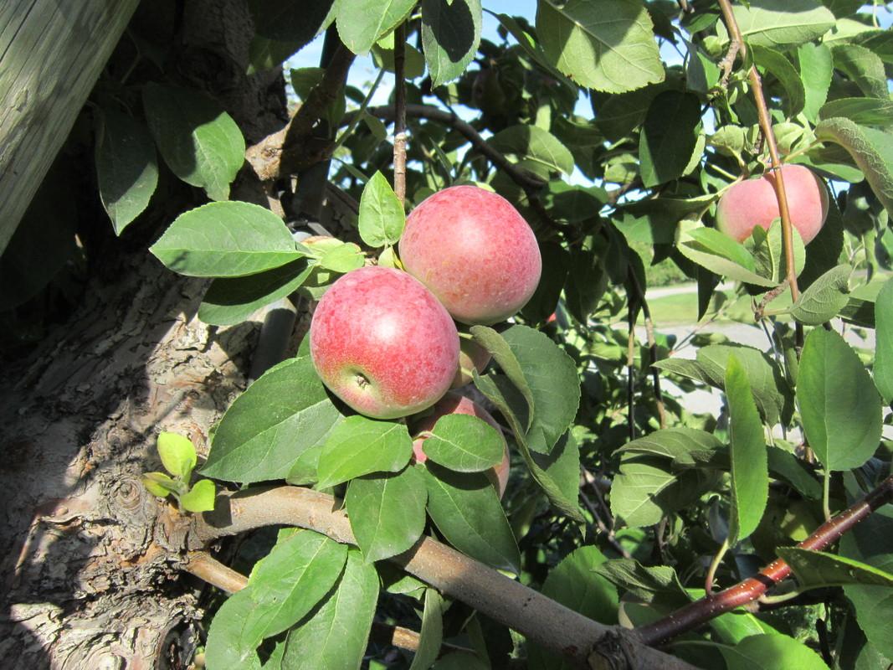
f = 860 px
From one end to the other, the green leaf seen at <745, 455> is roughly 8.1 centimeters.
The fruit cluster seen at <420, 309> is roughly 11.4 centimeters across.
The width of the apple seen at <383, 342> is 7.3 centimeters.
The green leaf seen at <745, 455> is at a depth of 38.0 centimeters.
